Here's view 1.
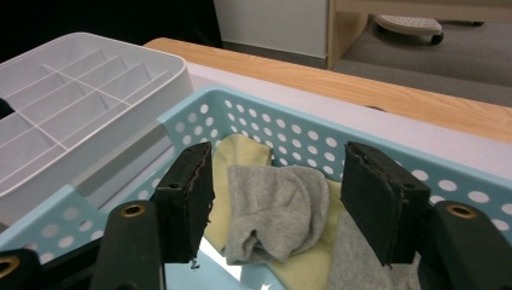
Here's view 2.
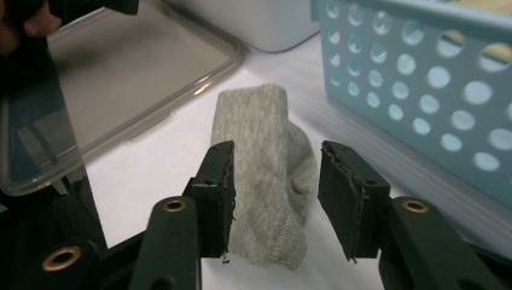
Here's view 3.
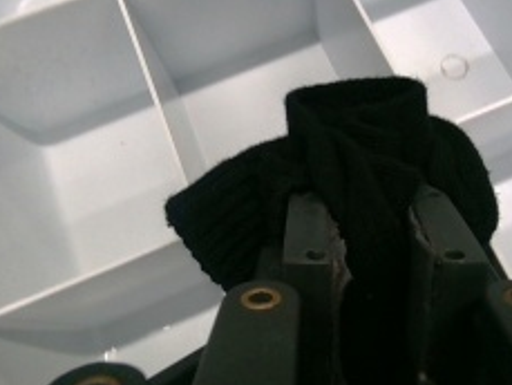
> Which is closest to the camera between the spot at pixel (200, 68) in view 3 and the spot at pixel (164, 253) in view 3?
spot at pixel (164, 253) in view 3
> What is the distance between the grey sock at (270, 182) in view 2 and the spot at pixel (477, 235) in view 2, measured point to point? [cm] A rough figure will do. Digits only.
10
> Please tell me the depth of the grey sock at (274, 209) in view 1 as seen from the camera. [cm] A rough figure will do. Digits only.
21
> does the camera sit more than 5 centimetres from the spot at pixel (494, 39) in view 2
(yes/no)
Yes.
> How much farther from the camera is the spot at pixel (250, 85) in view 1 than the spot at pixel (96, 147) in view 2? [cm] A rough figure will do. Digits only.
19
